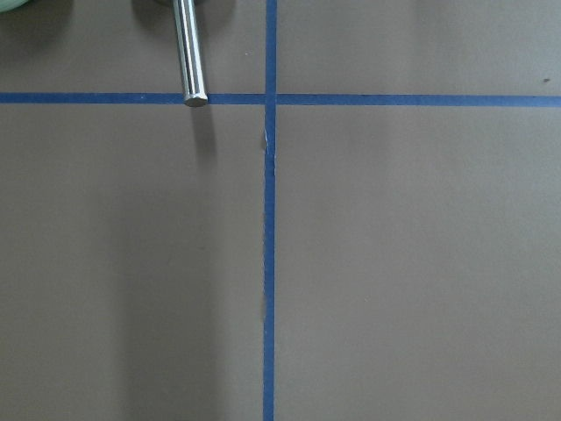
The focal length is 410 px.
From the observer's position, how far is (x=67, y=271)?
36.9 centimetres

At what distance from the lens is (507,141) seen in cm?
37.2

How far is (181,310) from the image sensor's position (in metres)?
0.370

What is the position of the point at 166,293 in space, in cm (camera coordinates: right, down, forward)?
(-10.5, 7.7, 37.0)

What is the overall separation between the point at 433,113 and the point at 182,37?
22.9 centimetres

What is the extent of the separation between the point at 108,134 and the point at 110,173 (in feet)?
0.116

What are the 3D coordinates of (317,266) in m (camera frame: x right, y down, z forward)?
(0.033, 0.052, 0.370)

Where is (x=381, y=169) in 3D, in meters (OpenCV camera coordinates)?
(0.092, -0.036, 0.371)

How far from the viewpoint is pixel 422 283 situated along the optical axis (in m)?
0.371

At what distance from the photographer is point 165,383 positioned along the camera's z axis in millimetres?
369

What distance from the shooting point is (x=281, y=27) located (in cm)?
37.2

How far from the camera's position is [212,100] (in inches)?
14.61

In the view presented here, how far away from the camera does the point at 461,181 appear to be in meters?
0.372

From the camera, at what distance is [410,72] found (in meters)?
0.372

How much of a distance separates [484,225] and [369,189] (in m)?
0.110

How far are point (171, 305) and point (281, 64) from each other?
242mm

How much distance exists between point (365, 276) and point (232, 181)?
0.490ft

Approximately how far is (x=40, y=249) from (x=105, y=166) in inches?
3.79
